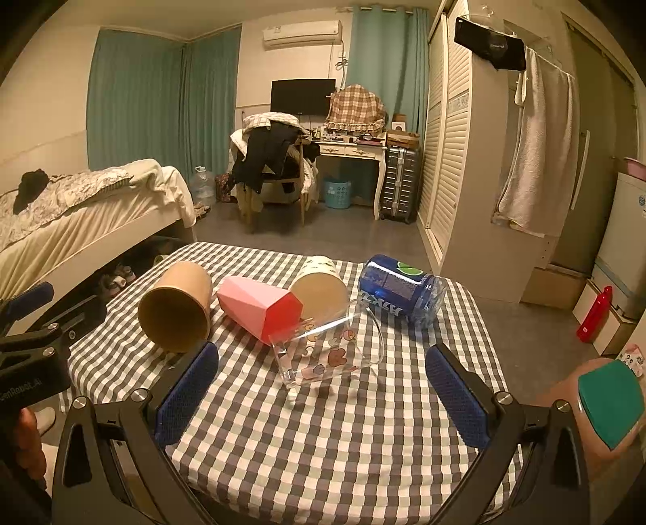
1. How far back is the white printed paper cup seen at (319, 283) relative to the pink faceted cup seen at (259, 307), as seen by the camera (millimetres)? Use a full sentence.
Compared with the pink faceted cup seen at (259, 307), the white printed paper cup seen at (319, 283) is farther from the lens by 46 mm.
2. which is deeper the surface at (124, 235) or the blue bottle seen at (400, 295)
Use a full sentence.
Of the surface at (124, 235) and the blue bottle seen at (400, 295), the one with the larger depth is the surface at (124, 235).
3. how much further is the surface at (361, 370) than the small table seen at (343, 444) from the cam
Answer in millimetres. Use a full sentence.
The depth offset of the surface at (361, 370) relative to the small table seen at (343, 444) is 77 mm.
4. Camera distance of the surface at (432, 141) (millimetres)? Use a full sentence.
Judging by eye, the surface at (432, 141) is 1833 mm from the camera.
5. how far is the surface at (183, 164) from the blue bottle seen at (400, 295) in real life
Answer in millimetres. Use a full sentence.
The straight-line distance between the blue bottle seen at (400, 295) and the surface at (183, 164) is 3882 mm.
